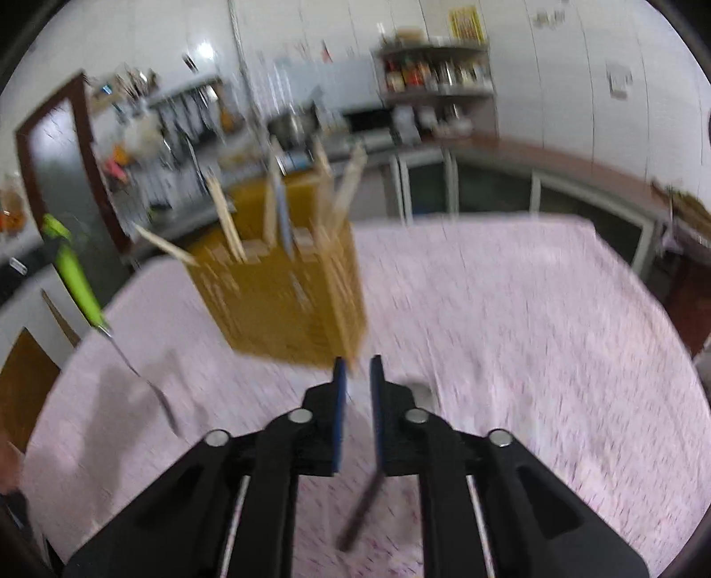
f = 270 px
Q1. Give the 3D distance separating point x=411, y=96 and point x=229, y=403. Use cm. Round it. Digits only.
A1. 192

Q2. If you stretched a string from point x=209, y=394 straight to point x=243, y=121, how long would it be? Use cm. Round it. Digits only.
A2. 144

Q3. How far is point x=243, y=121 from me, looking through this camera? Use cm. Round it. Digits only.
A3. 117

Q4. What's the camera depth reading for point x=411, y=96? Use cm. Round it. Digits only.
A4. 144

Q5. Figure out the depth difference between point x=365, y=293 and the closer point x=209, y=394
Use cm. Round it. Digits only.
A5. 10

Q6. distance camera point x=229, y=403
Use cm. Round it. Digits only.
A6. 25

